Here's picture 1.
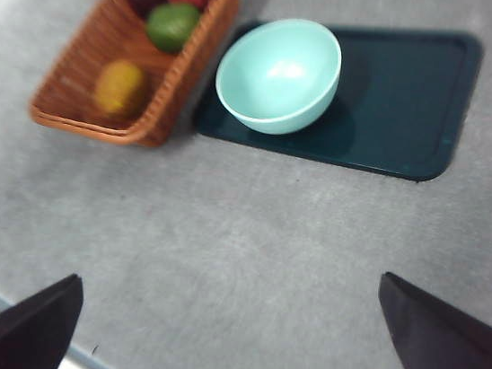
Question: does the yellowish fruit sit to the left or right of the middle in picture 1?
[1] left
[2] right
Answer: 1

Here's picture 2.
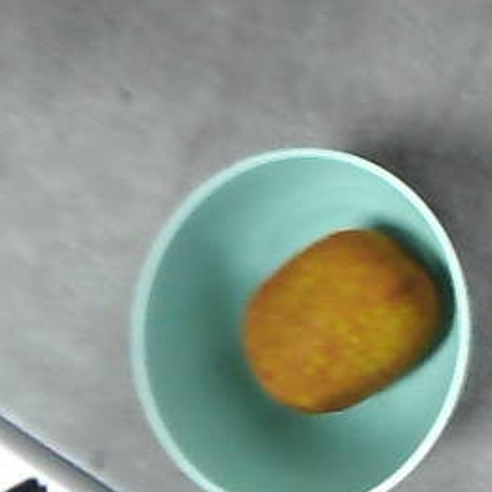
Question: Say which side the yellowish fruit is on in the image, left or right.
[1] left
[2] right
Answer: 2

